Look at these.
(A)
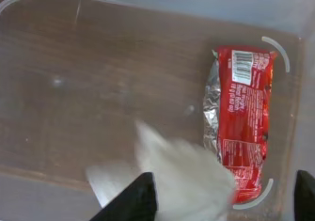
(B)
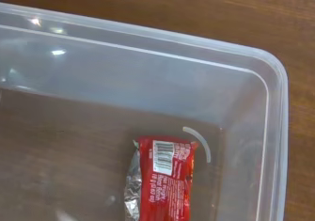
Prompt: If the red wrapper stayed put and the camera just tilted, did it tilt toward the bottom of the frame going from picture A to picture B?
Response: No.

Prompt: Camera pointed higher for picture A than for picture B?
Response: No.

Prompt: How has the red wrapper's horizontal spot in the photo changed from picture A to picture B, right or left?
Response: Left.

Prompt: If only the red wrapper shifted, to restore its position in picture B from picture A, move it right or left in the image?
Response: Left.

